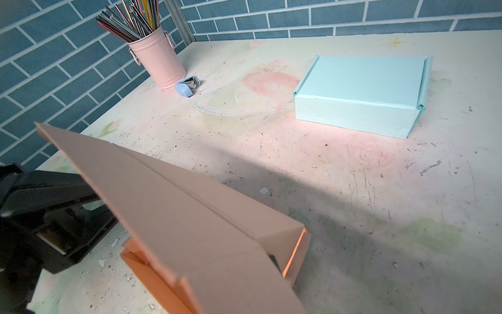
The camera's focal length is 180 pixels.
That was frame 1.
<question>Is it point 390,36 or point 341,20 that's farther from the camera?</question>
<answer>point 341,20</answer>
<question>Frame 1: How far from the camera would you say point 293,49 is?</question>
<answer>43.7 centimetres</answer>
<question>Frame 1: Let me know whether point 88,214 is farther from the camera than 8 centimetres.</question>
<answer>yes</answer>
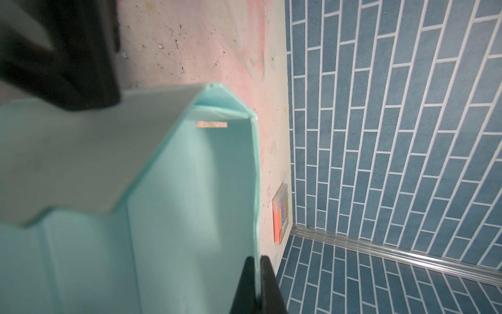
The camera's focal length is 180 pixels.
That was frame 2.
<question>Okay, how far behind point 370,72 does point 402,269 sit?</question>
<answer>15.7 centimetres</answer>
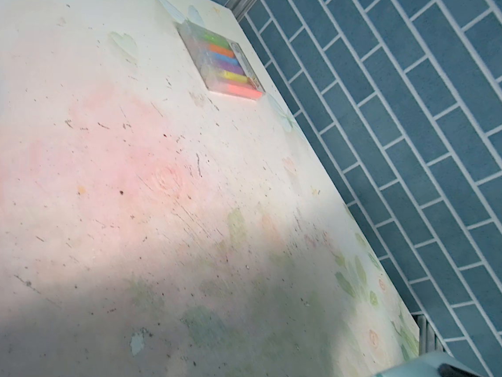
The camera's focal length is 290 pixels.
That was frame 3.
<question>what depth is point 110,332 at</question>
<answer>16.0 centimetres</answer>
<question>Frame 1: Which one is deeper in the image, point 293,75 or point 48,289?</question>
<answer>point 293,75</answer>
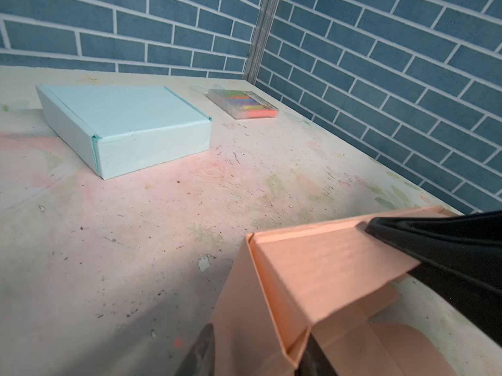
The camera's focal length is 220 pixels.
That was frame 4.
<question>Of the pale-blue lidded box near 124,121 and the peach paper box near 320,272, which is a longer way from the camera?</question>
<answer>the pale-blue lidded box</answer>
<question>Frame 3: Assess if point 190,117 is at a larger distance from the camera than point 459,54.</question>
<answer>no</answer>
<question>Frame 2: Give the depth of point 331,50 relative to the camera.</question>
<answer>48.0 centimetres</answer>
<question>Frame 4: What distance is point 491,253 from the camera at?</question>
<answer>7.5 centimetres</answer>
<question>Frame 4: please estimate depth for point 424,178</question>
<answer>58.0 centimetres</answer>
